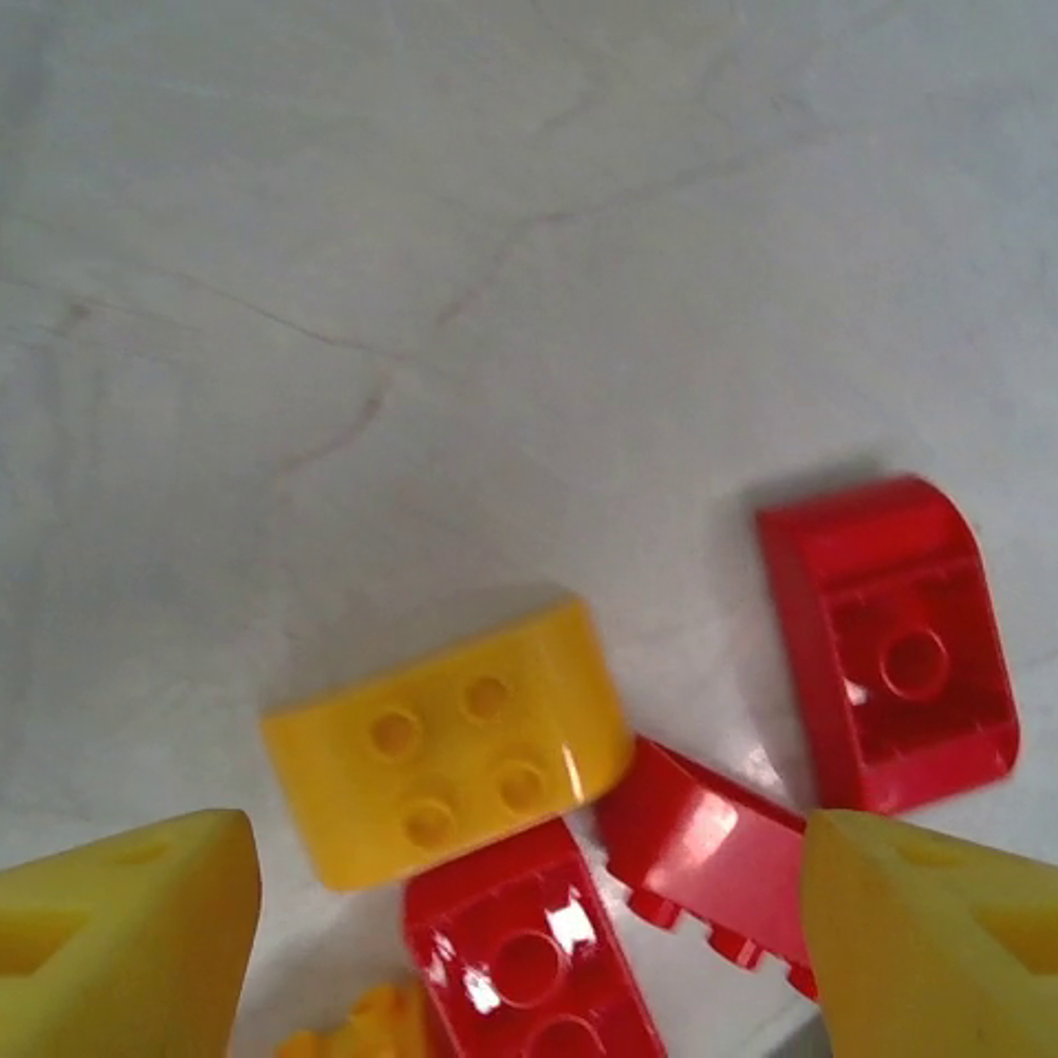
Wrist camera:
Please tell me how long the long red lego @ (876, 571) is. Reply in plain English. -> Roughly 58 millimeters at its longest.
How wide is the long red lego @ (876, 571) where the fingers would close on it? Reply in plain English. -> That'd be about 36 millimeters.
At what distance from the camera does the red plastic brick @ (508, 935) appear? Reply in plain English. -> 141 millimeters.
